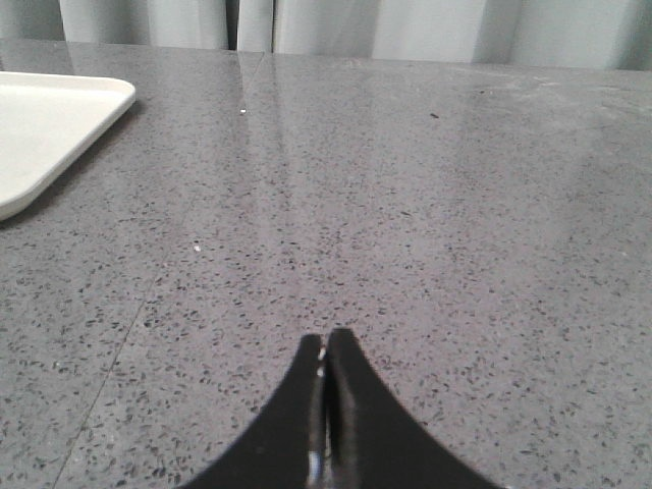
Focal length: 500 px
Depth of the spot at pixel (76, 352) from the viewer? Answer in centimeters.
roughly 18.9 cm
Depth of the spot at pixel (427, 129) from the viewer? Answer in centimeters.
roughly 40.5 cm
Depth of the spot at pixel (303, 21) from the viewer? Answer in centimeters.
roughly 57.4 cm
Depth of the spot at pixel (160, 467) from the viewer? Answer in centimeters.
roughly 15.3 cm
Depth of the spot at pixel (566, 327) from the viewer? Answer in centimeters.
roughly 21.4 cm
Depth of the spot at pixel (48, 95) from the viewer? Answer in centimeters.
roughly 41.4 cm
